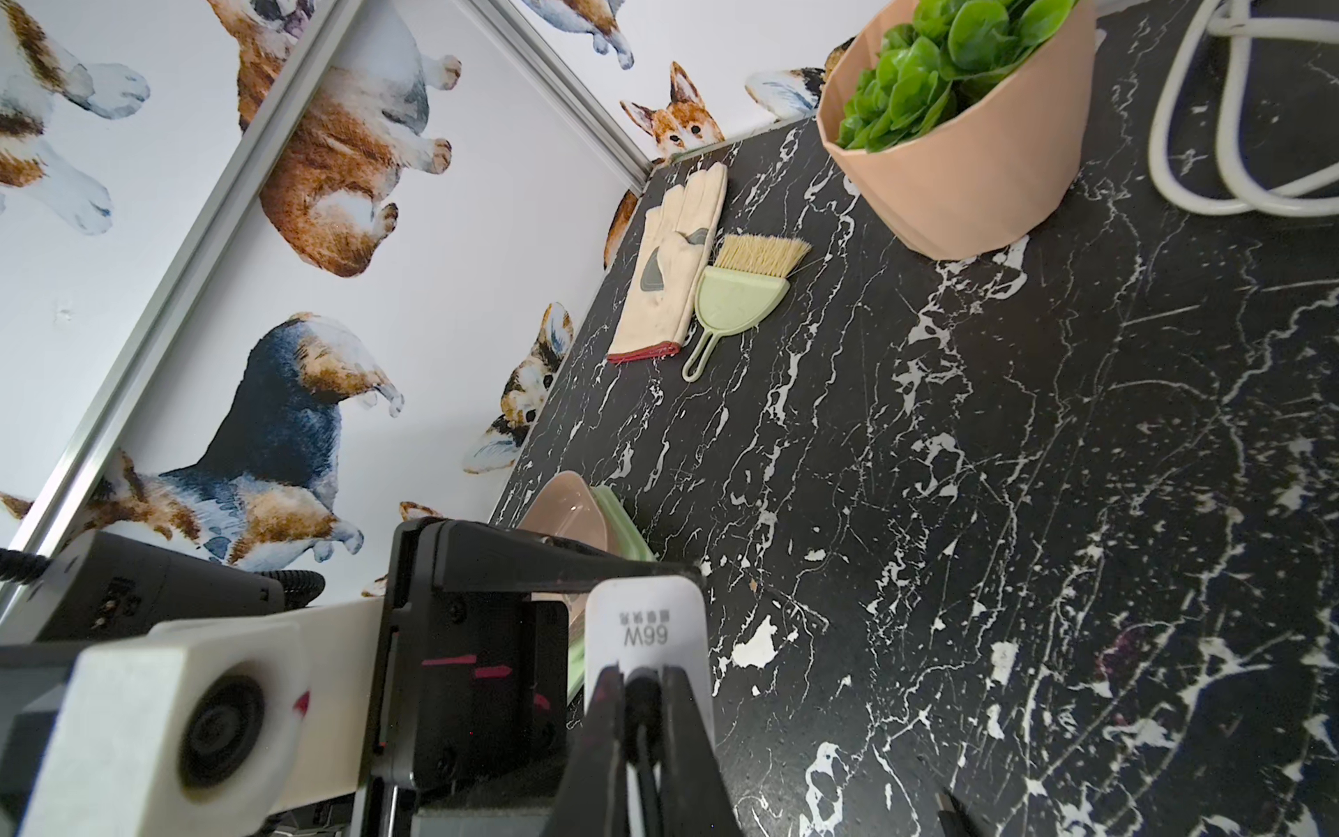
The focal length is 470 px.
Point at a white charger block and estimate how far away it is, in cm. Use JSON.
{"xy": [644, 614], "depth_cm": 10.0}
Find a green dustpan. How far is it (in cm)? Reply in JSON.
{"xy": [736, 298], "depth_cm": 48.0}
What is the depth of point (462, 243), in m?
0.67
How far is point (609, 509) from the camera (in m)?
0.45
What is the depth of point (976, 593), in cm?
25.7
